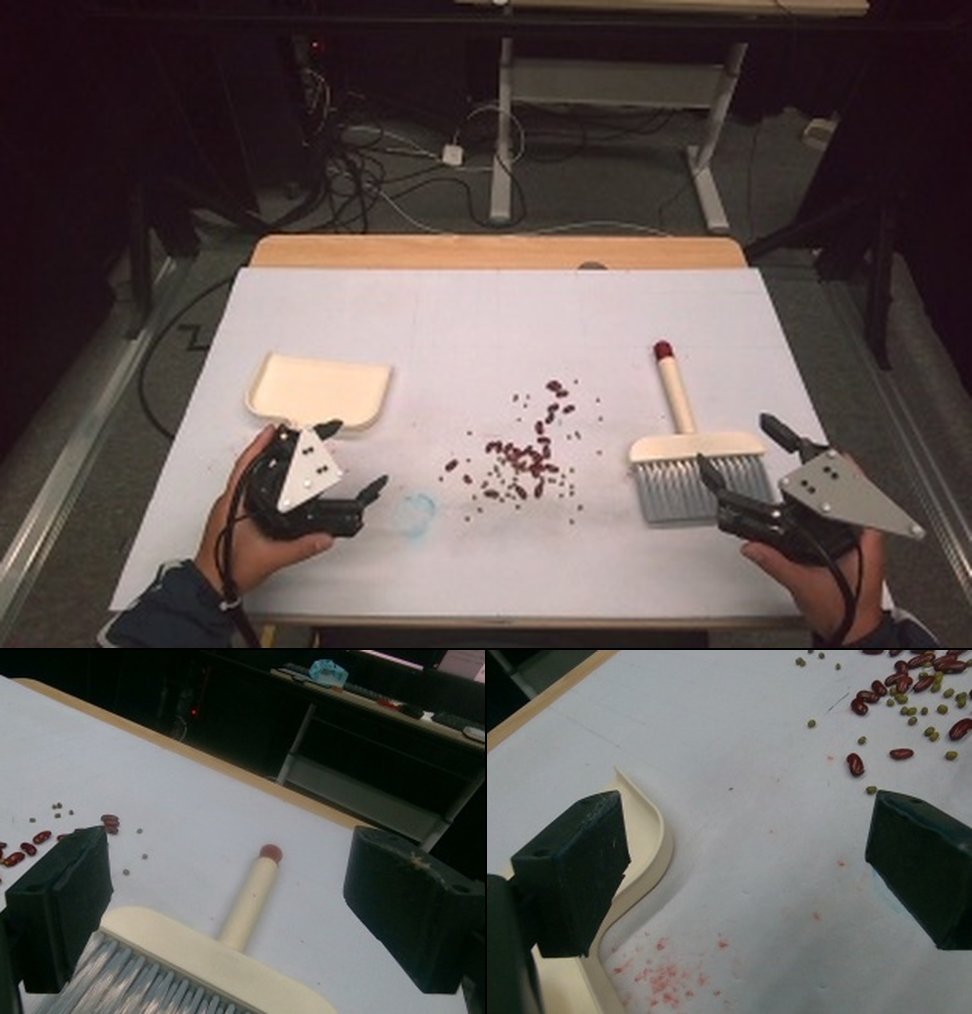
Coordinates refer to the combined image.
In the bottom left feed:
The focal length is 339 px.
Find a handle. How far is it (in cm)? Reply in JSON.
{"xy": [250, 899], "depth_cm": 28.3}
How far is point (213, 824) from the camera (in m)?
0.373
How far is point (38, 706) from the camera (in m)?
0.531
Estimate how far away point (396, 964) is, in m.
0.272
